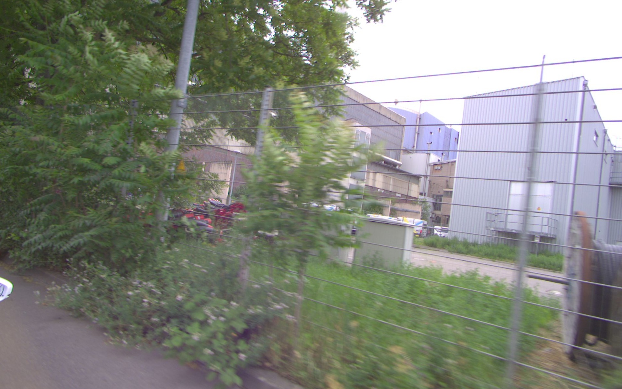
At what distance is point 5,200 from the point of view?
5.27 metres

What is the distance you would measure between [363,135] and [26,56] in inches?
188

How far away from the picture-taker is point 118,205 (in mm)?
4551

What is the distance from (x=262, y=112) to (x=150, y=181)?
1.91m

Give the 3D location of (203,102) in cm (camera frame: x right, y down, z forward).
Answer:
(-193, -171, 568)

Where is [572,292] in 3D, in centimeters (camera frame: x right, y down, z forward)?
(324, 107, 398)

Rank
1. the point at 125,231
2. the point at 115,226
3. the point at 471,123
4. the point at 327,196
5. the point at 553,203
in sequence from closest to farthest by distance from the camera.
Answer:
the point at 471,123
the point at 327,196
the point at 115,226
the point at 125,231
the point at 553,203

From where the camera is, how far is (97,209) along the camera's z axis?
4265mm

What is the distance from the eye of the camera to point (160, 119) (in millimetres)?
4267

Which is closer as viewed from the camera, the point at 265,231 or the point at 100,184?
the point at 265,231

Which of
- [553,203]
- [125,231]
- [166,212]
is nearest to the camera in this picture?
[125,231]

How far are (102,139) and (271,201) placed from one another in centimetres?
243

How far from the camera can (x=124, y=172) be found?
3775 mm

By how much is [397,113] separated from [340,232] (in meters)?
1.12

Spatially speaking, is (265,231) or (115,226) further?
(115,226)

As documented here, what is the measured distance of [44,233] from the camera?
4.51m

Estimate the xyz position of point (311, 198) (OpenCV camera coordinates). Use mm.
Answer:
(-7, -35, 2585)

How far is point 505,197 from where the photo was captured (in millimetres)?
23981

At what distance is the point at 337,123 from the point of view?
2534mm

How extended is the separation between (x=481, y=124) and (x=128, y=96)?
13.1ft

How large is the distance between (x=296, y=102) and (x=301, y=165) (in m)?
0.49

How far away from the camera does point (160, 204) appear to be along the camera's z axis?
469 centimetres

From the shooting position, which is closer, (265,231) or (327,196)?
(265,231)
